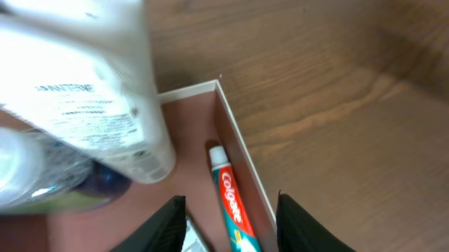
Prompt: Suppose the toothpaste at (x=242, y=237) and the bottle at (x=86, y=81) swapped positions. From the camera's view, which side of the bottle at (x=86, y=81) would the toothpaste at (x=242, y=237) sit on, left or right?
Response: left

Prompt: Starting at the toothpaste at (x=242, y=237) in the picture, which direction, left or right, leads horizontally to the bottle at (x=86, y=81)?
Response: left

Prompt: For a loop over y counting down from height-1 in top-left-origin pixel coordinates, which is reached first, the toothpaste at (x=242, y=237) or the bottle at (x=86, y=81)?
Response: the toothpaste

